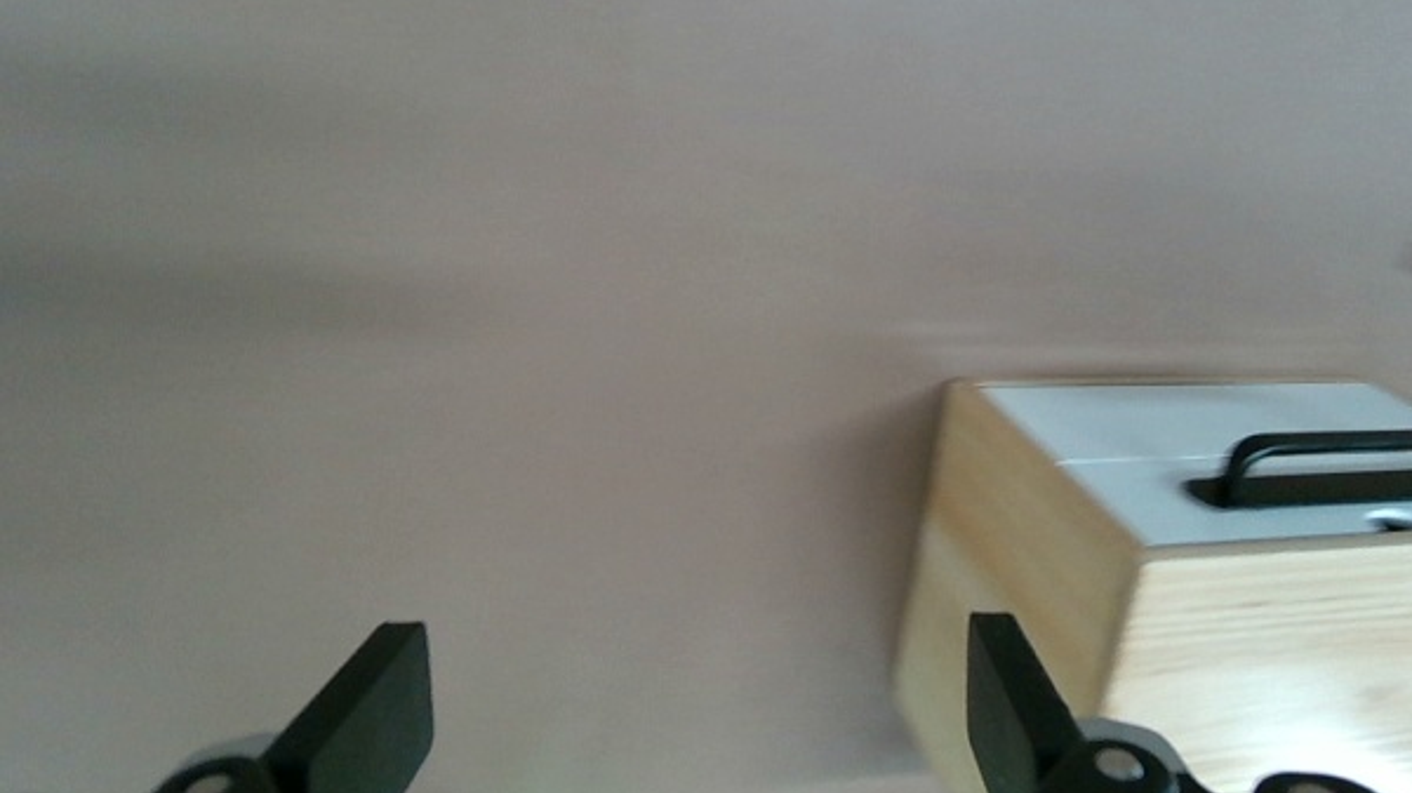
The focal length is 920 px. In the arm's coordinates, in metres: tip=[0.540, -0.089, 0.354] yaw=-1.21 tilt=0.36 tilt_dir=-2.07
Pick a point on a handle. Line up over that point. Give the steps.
Handle: at (1231, 490)
Going straight down, the gripper lands at: (577, 180)
Gap right in the picture ≈ 0.303 m
Gap up in the picture ≈ -0.146 m
Picture right, in the arm's axes = (cos(yaw), sin(yaw)) = (cos(-1.21), sin(-1.21)) = (0.353, -0.936)
Picture up, in the arm's axes = (-sin(yaw), cos(yaw)) = (0.936, 0.353)
Move = gap right × picture right + gap up × picture up = 0.303 × (0.353, -0.936) + (-0.146) × (0.936, 0.353) = (-0.030, -0.335) m
New position = tip + move = (0.540, -0.089) + (-0.030, -0.335) = (0.510, -0.424) m
Distance to move = √((-0.030)² + (-0.335)²) = 0.336 m
Lined up before moving (within 0.02 m)? 0.336 ≥ 0.02, so no
